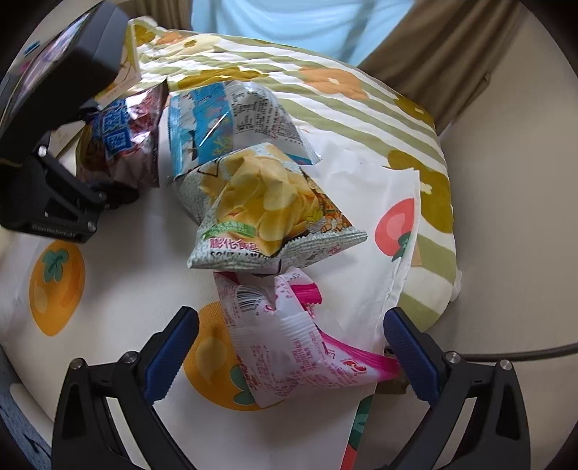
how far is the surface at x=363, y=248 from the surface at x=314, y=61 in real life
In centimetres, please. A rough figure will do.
93
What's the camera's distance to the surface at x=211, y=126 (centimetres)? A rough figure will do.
14
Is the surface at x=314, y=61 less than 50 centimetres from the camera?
no
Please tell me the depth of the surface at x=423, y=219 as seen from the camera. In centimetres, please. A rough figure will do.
44
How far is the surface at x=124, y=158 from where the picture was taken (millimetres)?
109
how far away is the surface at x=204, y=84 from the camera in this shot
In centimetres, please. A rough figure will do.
51
